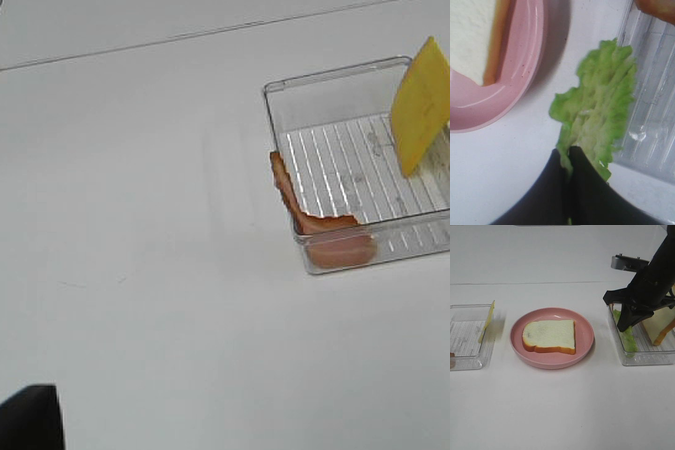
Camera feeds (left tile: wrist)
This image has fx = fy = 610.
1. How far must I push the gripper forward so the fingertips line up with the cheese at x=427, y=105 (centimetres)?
39.4 cm
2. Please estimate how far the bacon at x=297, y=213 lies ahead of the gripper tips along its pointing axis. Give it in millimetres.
313 mm
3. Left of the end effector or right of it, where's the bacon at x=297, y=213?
right
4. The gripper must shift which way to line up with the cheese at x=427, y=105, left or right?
right
